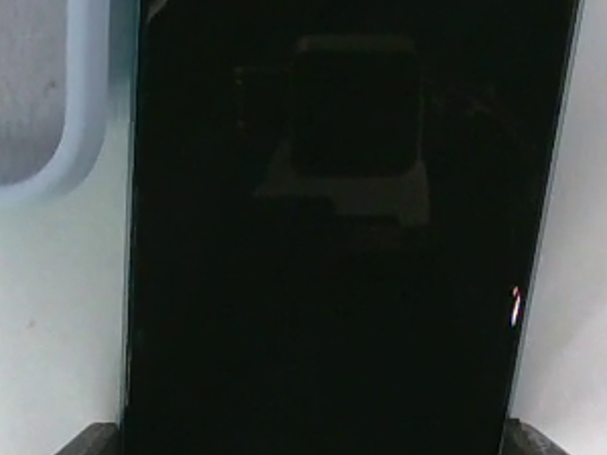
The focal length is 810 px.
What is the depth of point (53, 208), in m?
0.147
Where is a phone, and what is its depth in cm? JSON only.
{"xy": [358, 23], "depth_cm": 12.9}
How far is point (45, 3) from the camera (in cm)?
13.2
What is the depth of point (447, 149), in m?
0.134
